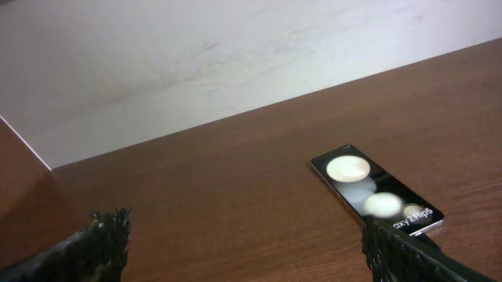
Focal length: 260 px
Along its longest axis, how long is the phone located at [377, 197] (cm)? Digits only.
16.9
